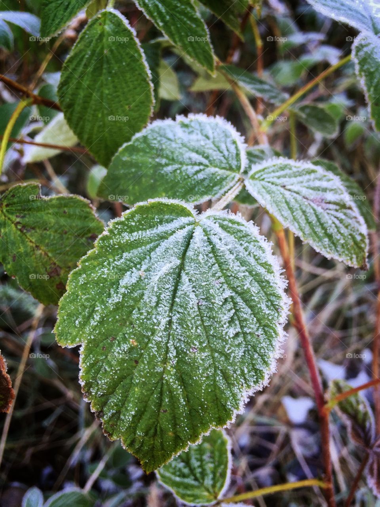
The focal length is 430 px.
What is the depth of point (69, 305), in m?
0.101
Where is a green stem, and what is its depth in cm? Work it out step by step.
Location: (274, 490)
Edge pixels: (220, 501), (322, 481)
Span in the image = sqrt((322 - 220)**2 + (501 - 481)**2) = 104 px
Actual span ~ 3.5 cm
Distance from the camera = focal length * actual span / span in the image = 430 * 3.5 / 104 = 14.5 cm
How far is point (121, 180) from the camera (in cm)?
13.0
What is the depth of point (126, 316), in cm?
10.2
